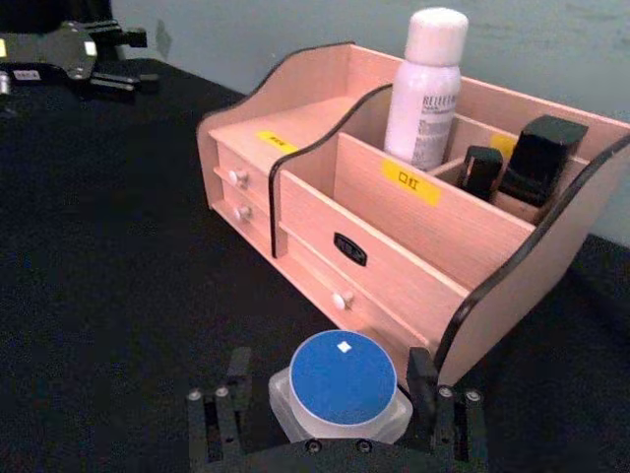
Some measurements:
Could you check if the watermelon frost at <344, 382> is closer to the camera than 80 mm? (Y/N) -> N
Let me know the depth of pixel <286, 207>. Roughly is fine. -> 294 mm
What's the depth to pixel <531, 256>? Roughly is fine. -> 205 mm
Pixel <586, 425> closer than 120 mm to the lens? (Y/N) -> N
